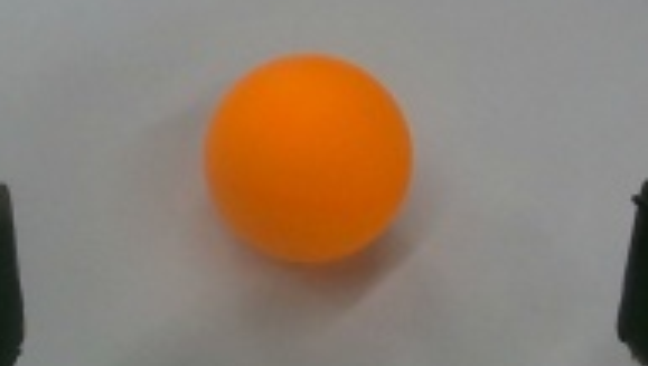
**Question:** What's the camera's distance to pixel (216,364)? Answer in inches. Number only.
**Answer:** 5.4

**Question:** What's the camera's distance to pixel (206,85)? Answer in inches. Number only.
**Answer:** 6.9

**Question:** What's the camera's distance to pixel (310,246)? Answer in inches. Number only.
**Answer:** 5.3

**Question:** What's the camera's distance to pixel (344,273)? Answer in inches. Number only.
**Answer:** 6.0

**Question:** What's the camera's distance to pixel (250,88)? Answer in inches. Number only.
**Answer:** 5.2

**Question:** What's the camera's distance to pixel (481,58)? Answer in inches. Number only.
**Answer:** 7.7

